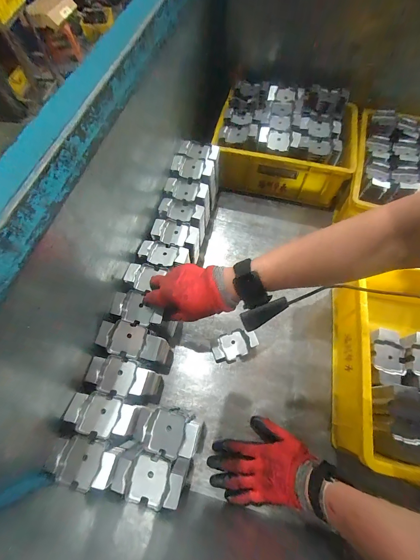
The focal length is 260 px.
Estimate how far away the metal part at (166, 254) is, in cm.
49.3
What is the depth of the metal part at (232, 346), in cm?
52.2
